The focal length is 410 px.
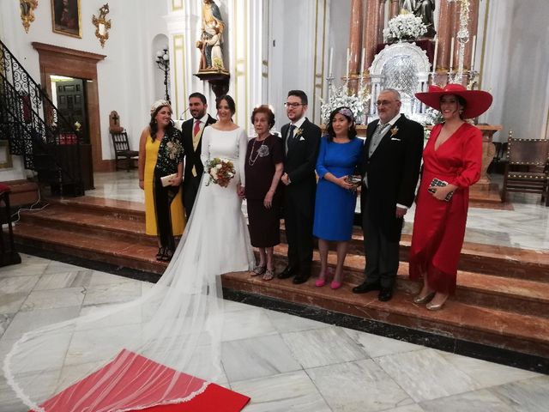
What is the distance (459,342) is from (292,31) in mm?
9624

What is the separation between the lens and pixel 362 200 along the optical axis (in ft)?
10.2

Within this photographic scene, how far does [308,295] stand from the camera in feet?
11.1

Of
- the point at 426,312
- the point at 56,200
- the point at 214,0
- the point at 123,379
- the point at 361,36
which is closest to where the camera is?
the point at 123,379

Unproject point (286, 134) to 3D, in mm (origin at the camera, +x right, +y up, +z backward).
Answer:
(100, 577, -3283)

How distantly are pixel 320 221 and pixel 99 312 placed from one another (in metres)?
1.90

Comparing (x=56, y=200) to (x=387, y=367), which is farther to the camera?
(x=56, y=200)

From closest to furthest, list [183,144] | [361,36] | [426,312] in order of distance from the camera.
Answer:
[426,312], [183,144], [361,36]

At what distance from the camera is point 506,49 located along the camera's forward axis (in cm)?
907

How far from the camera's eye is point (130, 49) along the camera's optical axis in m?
10.2

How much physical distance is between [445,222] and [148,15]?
9.82 m

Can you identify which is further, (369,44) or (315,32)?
(315,32)

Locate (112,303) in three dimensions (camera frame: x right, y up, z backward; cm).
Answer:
(-138, -83, -349)

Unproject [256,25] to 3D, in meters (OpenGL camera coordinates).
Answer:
(-0.33, 3.40, -7.68)

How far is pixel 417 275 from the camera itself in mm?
3080

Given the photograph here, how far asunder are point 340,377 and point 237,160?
1.91 m

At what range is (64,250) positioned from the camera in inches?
193

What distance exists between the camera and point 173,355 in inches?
100

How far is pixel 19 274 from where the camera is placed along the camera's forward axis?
4199 mm

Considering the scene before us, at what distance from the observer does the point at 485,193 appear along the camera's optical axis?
647cm

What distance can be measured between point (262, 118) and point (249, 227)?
0.93 meters

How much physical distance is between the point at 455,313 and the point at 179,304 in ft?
6.80

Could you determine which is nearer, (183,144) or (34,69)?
(183,144)
